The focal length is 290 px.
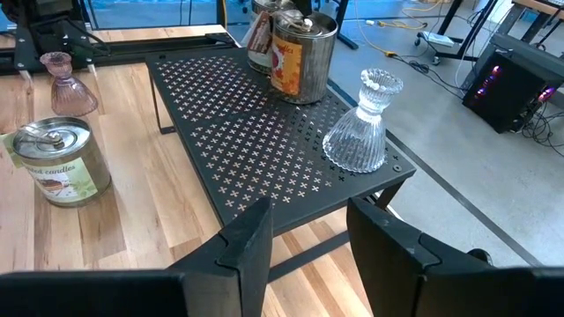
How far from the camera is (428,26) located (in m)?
3.69

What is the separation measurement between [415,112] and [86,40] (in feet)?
7.35

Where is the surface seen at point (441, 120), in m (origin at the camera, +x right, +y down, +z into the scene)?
(1.221, -0.304, 2.258)

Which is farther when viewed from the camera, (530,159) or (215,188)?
(530,159)

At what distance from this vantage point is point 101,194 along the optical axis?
1.243ft

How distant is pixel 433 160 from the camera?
188.2 centimetres

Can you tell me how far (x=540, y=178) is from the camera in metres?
1.92

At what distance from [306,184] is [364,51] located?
10.059 ft

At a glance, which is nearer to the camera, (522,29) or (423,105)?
(423,105)

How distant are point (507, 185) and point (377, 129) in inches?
80.12

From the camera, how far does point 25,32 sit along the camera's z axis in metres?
0.59

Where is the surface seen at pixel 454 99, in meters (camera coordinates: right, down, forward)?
(1.494, -0.531, 2.539)

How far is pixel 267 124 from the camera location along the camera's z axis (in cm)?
32.7

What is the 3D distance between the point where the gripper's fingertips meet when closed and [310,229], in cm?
29.8

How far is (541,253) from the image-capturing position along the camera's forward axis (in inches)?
57.57

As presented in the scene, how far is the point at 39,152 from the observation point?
306 mm

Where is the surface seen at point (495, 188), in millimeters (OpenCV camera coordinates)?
(1302, 191, 1769)

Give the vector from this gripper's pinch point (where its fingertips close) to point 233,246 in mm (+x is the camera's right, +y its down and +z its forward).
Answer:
(-23, 2, -42)

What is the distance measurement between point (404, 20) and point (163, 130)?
4194 mm

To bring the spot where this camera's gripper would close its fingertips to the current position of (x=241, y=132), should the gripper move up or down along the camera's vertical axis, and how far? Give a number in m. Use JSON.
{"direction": "up", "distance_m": 0.047}

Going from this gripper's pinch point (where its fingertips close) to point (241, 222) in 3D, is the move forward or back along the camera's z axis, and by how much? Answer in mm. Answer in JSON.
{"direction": "back", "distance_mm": 28}

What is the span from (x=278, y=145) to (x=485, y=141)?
2368 mm

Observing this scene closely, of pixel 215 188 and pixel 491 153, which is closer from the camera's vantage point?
pixel 215 188

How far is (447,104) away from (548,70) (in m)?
0.67

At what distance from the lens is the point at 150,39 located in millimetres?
691

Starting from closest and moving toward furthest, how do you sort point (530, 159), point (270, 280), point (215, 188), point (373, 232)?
1. point (373, 232)
2. point (215, 188)
3. point (270, 280)
4. point (530, 159)

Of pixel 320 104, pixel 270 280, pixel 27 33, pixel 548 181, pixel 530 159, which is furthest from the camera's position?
pixel 530 159
